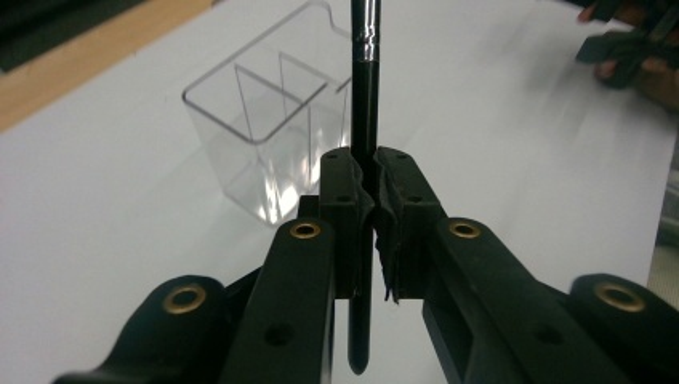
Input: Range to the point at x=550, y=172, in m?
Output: I'd say 0.311 metres.
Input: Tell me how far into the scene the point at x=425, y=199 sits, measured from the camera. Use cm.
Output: Its depth is about 8.2 centimetres.
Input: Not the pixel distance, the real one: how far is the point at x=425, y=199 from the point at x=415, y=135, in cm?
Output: Around 25.6 centimetres, point to point.
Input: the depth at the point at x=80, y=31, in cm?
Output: It's 142.2 centimetres away.
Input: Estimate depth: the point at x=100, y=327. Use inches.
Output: About 8.8 inches.
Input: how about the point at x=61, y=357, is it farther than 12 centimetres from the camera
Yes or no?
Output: Yes.
